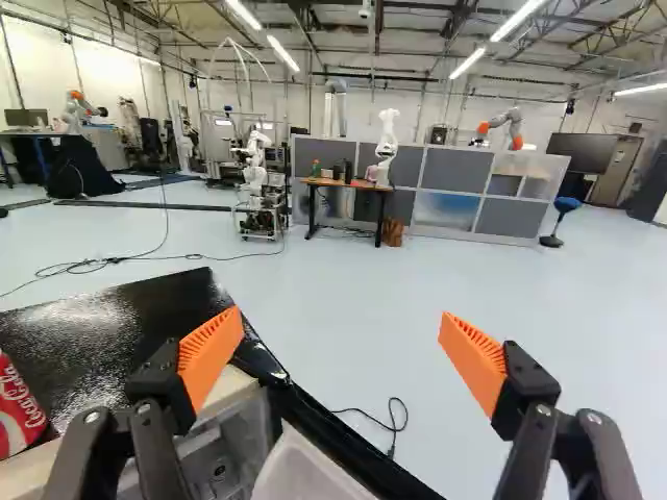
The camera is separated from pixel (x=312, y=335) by 162 centimetres.
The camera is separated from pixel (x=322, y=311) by 186 centimetres.
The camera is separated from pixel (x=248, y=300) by 194 centimetres.
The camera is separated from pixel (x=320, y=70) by 701 centimetres.
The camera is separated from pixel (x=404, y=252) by 305 centimetres.
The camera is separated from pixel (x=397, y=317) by 186 centimetres.
